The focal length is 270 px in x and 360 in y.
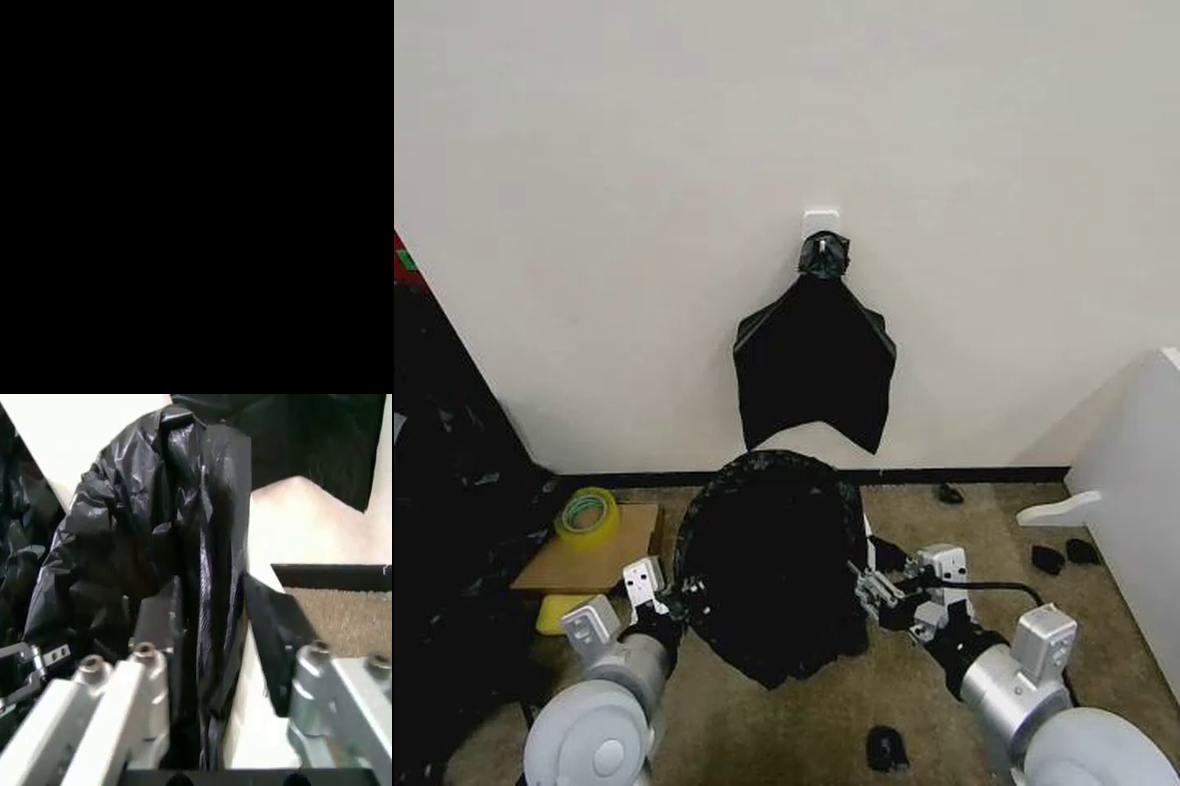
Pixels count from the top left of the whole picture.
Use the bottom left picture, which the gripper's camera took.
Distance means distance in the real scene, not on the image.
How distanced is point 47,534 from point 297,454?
2.049 feet

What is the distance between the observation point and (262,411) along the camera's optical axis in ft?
1.33

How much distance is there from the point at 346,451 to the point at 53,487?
0.69m

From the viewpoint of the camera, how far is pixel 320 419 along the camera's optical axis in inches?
14.74

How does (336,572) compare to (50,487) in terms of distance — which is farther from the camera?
(50,487)

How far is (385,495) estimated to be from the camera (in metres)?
0.44

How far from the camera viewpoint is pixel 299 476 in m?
0.47

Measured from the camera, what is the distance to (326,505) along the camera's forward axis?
490 millimetres

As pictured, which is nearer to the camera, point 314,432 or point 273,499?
point 314,432

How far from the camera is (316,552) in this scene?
0.56 m

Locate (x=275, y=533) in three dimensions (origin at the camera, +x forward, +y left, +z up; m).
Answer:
(0.564, -0.165, 0.090)

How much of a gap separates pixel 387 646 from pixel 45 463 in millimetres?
814

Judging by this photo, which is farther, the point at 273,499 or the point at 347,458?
the point at 273,499

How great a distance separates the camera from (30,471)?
2.198 ft

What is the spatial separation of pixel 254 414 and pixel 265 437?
0.03 metres

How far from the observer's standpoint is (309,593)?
60.4cm

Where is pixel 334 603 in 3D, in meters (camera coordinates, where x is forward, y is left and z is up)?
(0.569, -0.292, -0.021)
